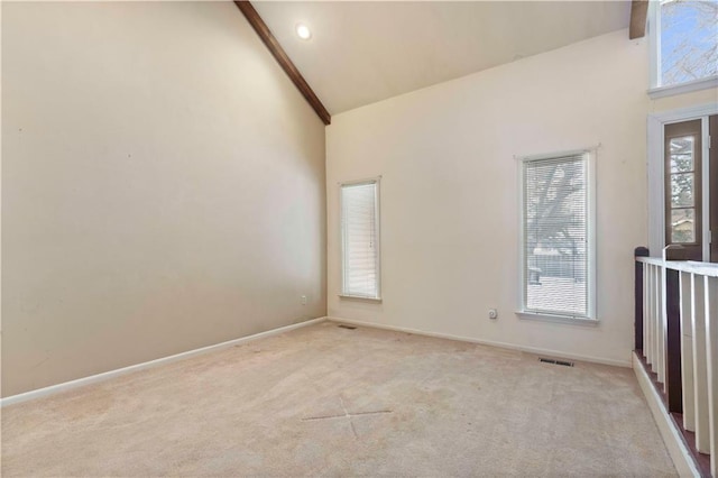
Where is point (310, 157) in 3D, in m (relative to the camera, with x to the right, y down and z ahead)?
(-0.71, -1.19, 5.15)

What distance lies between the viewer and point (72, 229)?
2.87 metres

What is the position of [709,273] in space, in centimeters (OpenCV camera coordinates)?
(134, 13, 135)

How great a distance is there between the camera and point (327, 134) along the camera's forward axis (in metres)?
5.38

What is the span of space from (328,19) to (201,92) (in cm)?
167

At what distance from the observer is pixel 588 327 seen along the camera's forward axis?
3.38 metres

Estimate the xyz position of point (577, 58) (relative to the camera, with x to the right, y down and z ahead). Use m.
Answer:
(2.14, -1.76, 3.45)

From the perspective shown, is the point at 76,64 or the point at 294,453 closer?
the point at 294,453

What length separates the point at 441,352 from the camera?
367 cm

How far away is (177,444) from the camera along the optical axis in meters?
2.00

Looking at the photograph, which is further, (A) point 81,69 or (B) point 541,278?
(B) point 541,278

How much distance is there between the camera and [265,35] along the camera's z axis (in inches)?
174

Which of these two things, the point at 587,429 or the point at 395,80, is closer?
the point at 587,429

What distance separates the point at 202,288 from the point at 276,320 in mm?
1123

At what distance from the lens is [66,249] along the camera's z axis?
2842 millimetres

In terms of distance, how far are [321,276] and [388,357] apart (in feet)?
6.61

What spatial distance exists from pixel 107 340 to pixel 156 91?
2.35 m

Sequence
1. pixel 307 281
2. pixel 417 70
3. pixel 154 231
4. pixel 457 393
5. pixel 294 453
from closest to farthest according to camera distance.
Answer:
pixel 294 453, pixel 457 393, pixel 154 231, pixel 417 70, pixel 307 281

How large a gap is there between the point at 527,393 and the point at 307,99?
449cm

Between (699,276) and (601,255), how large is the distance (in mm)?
1881

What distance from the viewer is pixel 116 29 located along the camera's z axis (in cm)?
314

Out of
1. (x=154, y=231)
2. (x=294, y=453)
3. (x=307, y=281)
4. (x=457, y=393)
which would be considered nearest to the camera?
(x=294, y=453)

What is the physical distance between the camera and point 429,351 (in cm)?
372
